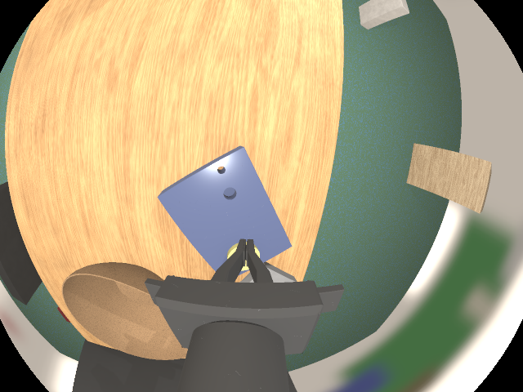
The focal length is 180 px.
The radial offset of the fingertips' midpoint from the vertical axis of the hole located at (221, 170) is 6 cm.
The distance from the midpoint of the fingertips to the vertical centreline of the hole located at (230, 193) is 3 cm.
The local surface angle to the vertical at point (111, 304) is 40°.
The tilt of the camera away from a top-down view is 25°.
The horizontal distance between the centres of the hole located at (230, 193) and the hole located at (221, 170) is 3 cm.
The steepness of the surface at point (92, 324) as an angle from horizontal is 71°.
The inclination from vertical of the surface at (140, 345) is 24°.
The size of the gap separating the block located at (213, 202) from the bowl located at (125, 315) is 7 cm.
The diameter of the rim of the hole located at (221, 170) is 1 cm.
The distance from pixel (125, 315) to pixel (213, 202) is 31 cm.
